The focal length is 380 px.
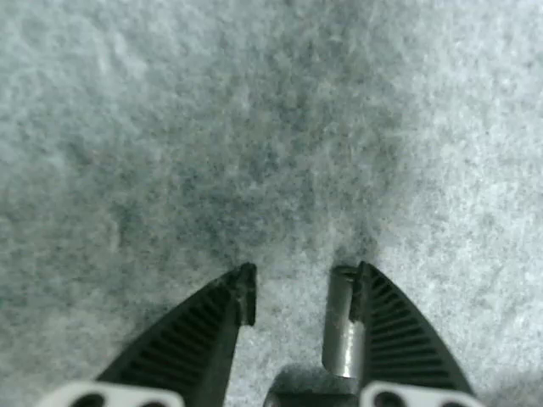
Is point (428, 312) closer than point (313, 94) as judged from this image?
No

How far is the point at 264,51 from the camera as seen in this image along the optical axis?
0.120 metres

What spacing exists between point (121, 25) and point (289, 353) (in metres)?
0.118

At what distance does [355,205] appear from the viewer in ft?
0.455

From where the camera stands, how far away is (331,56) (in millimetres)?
128

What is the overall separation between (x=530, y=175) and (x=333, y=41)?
0.106m

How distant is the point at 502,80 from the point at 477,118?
0.019 m

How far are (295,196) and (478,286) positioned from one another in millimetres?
94

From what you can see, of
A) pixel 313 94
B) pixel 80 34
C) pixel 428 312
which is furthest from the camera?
pixel 428 312

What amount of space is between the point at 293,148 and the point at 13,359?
10.4 centimetres

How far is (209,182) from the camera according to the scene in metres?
0.120

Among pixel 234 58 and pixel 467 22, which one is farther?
pixel 467 22

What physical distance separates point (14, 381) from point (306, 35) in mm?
136

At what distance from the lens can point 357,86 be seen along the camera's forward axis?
0.434ft

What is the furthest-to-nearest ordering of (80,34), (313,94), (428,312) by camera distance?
(428,312), (313,94), (80,34)

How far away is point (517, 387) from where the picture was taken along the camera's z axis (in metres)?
0.183

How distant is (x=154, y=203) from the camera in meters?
0.115

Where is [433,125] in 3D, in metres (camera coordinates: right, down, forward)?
(0.057, -0.030, 0.145)

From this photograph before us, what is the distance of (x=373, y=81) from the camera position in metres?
0.134

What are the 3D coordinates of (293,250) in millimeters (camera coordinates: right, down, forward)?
(4, 16, 133)

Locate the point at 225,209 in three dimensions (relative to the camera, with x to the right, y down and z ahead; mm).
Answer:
(-18, 2, 123)

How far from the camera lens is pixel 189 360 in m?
0.087
